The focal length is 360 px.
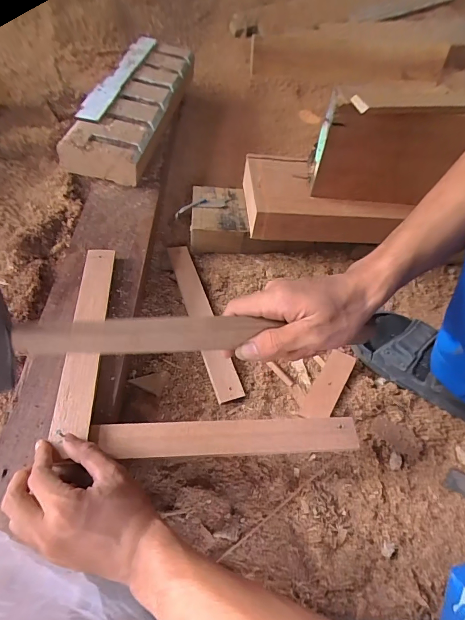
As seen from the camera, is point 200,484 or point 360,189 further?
point 360,189

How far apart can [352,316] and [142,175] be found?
0.516 m

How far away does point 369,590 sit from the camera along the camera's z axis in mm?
382

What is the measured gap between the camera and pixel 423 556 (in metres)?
0.399

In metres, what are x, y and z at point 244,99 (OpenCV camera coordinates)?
(0.033, -0.600, 1.026)

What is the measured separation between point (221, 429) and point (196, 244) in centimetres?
34.7

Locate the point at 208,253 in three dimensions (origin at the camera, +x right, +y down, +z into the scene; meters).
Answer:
(-0.044, -0.101, 0.653)

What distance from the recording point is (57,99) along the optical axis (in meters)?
0.927

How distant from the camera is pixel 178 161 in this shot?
82.2 cm

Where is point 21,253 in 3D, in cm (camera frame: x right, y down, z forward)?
(-35.2, -9.4, 60.1)

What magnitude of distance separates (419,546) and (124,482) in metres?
0.336

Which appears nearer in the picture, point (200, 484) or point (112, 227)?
point (200, 484)

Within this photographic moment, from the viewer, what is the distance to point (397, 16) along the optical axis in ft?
3.722

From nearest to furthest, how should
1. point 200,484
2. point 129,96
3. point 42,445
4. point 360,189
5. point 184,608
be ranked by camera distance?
point 184,608 → point 42,445 → point 200,484 → point 360,189 → point 129,96

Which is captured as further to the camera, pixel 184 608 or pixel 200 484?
pixel 200 484

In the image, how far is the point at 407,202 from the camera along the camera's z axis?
597 mm

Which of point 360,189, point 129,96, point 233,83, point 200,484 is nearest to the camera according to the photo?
point 200,484

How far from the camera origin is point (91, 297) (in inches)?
18.71

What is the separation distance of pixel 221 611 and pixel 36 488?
0.182 meters

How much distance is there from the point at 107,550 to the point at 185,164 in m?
0.765

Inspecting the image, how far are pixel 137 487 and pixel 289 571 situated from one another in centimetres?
19.5

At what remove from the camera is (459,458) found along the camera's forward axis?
18.67 inches

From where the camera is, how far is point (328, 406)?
482mm
